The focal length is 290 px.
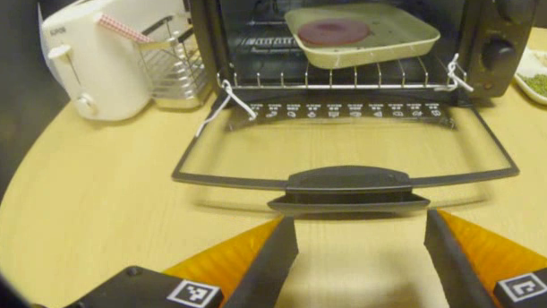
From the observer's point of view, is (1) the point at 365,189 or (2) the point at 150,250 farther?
(2) the point at 150,250

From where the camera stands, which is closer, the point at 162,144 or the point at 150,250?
the point at 150,250

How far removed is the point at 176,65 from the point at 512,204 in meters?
0.39

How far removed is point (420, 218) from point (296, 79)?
0.20 m

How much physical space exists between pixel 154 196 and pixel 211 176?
9.4 cm

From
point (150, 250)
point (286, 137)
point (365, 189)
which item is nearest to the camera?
point (365, 189)

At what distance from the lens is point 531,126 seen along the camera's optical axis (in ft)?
0.76

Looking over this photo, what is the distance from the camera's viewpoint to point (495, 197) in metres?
0.19

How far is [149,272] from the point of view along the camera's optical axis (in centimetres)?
9.5

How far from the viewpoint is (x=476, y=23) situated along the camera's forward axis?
0.638ft

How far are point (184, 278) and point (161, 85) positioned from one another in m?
0.31

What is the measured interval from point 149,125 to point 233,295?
1.041 feet

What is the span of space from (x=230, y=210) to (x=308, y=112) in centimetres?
13.7

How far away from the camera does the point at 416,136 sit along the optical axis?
268 mm

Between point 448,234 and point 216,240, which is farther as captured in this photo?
point 216,240

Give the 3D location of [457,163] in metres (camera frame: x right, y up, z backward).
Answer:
(0.169, -0.018, -0.230)

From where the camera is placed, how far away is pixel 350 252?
0.649 feet

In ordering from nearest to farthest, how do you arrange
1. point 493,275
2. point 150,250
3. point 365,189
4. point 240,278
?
1. point 493,275
2. point 240,278
3. point 365,189
4. point 150,250

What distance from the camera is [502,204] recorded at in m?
0.19

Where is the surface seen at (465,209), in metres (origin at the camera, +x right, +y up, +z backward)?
(0.152, -0.062, -0.197)

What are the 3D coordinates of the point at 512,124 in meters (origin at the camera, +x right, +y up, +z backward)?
(0.266, 0.024, -0.241)

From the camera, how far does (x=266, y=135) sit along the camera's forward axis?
12.12 inches

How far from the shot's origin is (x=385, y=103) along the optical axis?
273 mm
